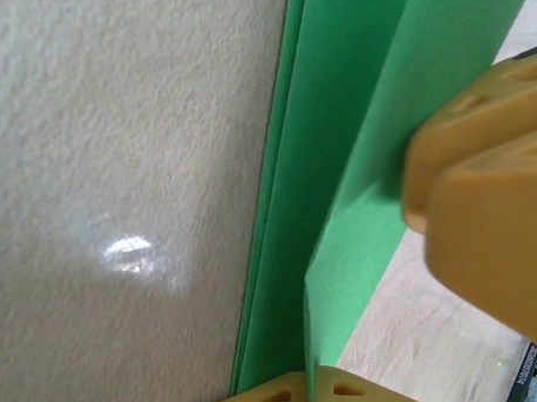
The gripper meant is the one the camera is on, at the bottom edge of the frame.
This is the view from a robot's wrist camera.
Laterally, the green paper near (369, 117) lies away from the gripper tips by 0.009 m right.
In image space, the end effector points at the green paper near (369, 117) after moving up.
